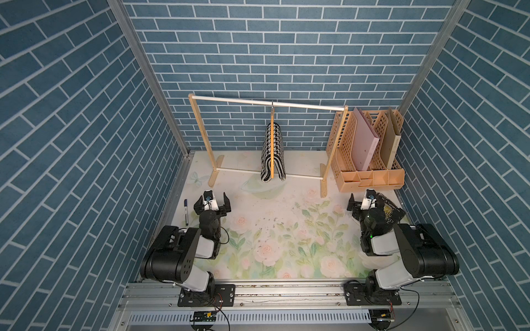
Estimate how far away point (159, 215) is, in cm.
100.7
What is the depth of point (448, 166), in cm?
78.1
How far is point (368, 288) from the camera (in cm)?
68.8
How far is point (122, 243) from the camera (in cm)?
75.1
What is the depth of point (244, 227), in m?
0.927
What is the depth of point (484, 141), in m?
0.647
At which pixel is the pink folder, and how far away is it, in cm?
(366, 139), 89.0 cm
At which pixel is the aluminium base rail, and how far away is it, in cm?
(432, 305), 76.4 cm
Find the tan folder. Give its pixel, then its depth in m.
(392, 136), 0.901 m
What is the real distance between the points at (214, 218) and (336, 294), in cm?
54.3
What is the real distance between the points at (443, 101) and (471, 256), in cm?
57.5
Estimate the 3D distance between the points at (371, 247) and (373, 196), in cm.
18.8
